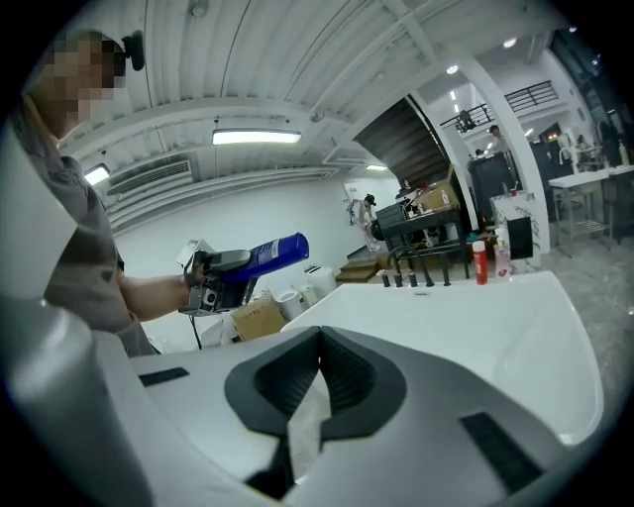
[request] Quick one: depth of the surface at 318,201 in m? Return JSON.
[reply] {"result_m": 3.55}
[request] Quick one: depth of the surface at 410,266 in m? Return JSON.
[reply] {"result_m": 2.31}
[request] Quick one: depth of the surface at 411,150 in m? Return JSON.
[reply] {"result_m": 2.52}
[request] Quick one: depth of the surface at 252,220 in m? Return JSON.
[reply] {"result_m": 2.66}
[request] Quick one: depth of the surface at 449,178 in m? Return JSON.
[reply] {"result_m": 1.51}
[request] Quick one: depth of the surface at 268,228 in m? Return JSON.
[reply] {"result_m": 2.81}
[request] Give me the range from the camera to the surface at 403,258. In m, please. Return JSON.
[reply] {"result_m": 2.07}
